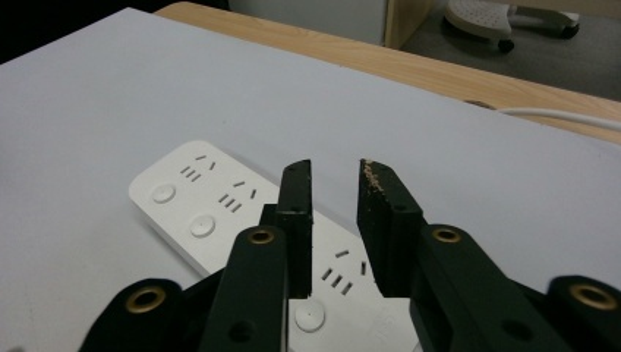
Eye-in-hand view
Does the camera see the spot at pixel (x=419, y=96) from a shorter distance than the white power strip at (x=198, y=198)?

No.

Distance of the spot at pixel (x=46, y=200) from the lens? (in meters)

~0.260m.

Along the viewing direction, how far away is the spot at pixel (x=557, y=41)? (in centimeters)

~152.9cm.

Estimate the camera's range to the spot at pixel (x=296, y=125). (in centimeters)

~30.0cm.

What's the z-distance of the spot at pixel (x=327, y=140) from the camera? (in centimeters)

~28.3cm.

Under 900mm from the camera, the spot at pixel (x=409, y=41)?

No.

